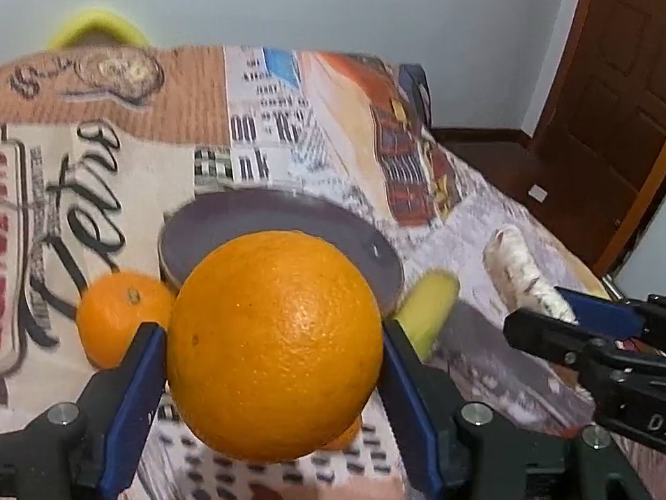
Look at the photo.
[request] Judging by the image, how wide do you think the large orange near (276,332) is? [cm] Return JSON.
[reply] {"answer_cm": 5.2}
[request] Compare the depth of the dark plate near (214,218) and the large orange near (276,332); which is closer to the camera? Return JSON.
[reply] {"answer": "large orange"}
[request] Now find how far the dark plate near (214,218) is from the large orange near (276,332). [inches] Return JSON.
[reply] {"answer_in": 11.3}
